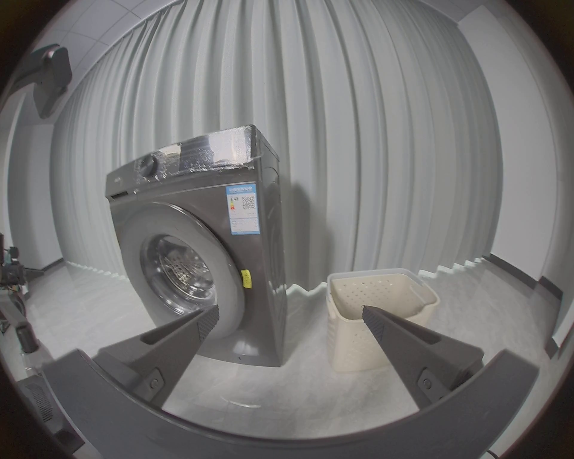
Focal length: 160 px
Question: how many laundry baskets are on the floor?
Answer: there's one laundry basket.

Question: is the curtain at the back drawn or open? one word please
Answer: drawn

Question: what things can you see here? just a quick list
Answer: washing machine, beige basket, pale curtain, gripper jaws

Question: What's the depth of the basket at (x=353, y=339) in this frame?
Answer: 40.0cm.

